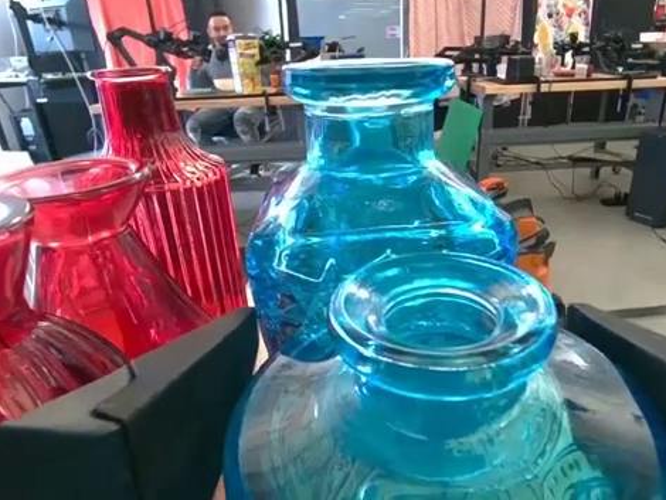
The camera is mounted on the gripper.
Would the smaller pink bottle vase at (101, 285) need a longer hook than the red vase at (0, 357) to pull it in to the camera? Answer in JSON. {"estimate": "yes"}
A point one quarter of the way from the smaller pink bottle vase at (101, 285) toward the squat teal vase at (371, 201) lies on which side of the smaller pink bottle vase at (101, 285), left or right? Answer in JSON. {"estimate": "right"}
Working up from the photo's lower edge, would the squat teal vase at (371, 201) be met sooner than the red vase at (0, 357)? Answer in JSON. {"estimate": "no"}
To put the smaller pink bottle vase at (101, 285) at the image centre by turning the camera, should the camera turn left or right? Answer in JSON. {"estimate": "left"}
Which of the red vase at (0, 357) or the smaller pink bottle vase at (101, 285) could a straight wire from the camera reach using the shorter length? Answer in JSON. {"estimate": "the red vase"}
